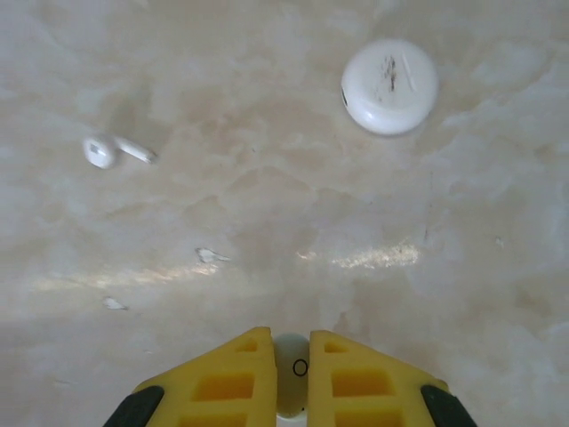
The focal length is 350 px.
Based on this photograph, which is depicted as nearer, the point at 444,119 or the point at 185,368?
the point at 185,368

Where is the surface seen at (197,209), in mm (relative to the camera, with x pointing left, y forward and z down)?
(44, 179, -4)

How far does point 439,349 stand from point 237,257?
0.370 feet

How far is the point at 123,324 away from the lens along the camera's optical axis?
0.171m

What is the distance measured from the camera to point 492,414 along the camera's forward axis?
0.572ft

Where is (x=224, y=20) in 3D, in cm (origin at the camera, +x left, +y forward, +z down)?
(3.3, 19.2, -10.9)

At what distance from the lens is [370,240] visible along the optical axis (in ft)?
0.597

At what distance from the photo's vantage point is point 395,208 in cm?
18.5

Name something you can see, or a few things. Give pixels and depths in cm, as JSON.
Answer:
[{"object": "small white earbud", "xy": [291, 371], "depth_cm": 8.8}, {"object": "closed white round case", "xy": [389, 85], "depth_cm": 17.0}, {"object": "table", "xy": [267, 222], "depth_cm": 18.0}]

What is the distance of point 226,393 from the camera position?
72 millimetres

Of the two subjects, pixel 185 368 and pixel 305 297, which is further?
pixel 305 297

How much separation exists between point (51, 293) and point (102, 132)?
0.084 m

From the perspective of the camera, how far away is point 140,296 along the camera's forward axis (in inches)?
6.80

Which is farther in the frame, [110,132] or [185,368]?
[110,132]

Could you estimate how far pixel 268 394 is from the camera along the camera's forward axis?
2.43 inches

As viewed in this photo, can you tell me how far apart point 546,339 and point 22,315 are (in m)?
0.265

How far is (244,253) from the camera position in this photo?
17.8 cm

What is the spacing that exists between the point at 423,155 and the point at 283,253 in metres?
0.093
